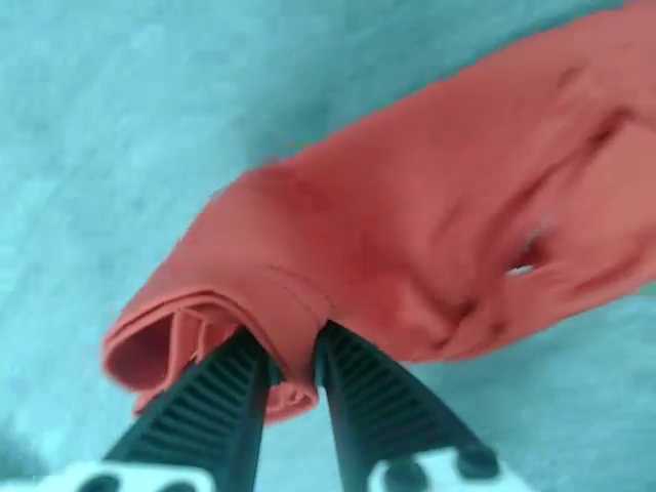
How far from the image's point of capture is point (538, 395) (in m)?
0.250

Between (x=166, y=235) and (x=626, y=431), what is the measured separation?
0.269 meters

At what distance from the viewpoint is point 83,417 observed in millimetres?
264

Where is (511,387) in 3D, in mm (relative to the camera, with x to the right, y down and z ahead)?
(100, 76, 250)

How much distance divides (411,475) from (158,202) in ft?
0.663

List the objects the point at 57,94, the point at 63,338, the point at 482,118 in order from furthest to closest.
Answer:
the point at 63,338 → the point at 57,94 → the point at 482,118

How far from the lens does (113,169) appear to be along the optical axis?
236 mm

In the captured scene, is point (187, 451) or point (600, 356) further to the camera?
point (600, 356)

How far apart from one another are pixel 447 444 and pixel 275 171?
0.541ft

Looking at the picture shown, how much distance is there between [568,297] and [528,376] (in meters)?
0.057

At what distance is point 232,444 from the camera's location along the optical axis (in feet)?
0.275

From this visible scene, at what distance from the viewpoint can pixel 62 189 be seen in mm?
239

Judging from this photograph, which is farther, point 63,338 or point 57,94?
point 63,338

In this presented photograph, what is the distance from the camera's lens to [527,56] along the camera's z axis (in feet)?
0.669

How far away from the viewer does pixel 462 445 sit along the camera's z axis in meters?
0.079

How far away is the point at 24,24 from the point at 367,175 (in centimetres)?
18.3

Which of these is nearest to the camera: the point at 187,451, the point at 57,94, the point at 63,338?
the point at 187,451

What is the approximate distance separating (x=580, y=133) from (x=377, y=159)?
90mm

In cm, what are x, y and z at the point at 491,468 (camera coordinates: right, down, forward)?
(2.6, 3.5, 7.4)

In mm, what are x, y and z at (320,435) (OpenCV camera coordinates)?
(-3, 105, 259)

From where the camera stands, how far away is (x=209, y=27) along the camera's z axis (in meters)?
0.221

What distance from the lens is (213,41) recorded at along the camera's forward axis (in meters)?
0.223

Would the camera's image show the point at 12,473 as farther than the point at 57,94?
Yes
